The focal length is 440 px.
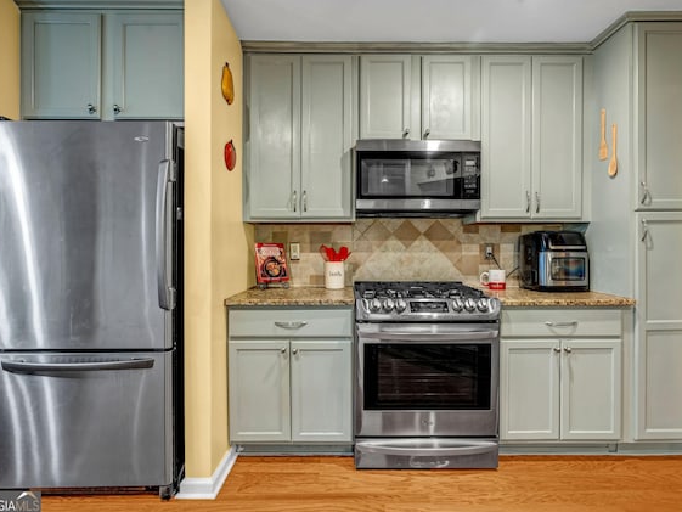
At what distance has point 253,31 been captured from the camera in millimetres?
2696

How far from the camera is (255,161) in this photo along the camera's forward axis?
285 centimetres

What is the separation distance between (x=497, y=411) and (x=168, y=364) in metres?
1.77

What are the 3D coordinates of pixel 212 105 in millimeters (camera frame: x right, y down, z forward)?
(-647, -759, 2216)

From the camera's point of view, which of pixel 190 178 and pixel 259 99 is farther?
pixel 259 99

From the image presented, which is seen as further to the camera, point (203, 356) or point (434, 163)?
point (434, 163)

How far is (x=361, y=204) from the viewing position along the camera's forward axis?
9.02 feet

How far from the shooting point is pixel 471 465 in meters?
2.42

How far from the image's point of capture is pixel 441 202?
2.74 m

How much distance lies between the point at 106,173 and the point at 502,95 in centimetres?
237

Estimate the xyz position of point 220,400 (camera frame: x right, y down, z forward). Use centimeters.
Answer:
(-65, 79, 239)

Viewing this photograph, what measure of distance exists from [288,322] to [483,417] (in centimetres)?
122

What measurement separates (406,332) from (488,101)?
1.60 meters

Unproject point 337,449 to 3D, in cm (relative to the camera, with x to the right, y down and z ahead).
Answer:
(-2, 116, 260)

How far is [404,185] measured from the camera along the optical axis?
274 centimetres

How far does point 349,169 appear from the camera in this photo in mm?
2843

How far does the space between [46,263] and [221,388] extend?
1.06m

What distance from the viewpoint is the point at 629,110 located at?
8.07ft

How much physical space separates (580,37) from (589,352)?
1951 mm

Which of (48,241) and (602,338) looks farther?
(602,338)

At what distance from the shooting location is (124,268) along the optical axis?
207 centimetres
